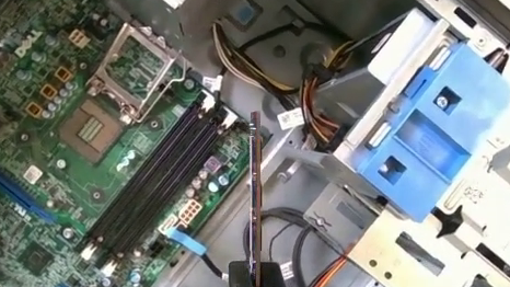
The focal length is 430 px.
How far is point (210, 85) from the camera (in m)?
0.36
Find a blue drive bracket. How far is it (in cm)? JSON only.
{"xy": [451, 104], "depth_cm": 21.3}
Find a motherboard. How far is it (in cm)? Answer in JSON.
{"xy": [69, 142], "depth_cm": 35.1}
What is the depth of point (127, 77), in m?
0.35
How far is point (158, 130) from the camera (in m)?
0.35
